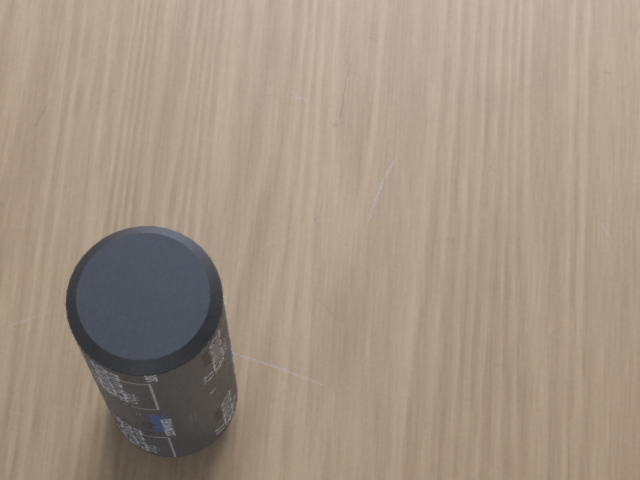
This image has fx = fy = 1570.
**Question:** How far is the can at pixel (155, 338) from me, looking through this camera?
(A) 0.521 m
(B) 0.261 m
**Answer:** (A)

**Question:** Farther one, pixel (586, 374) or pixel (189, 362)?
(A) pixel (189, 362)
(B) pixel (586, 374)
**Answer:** (B)

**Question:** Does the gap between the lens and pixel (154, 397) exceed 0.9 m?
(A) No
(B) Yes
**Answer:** (A)

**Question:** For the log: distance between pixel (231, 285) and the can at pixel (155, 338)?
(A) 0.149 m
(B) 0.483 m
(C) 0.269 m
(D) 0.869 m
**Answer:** (A)

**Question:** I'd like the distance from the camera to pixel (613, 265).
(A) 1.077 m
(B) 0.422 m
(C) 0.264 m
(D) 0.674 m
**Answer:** (D)

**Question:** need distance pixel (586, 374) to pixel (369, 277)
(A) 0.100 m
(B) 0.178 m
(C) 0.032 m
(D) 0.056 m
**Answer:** (A)

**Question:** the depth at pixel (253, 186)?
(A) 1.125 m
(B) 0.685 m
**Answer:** (B)

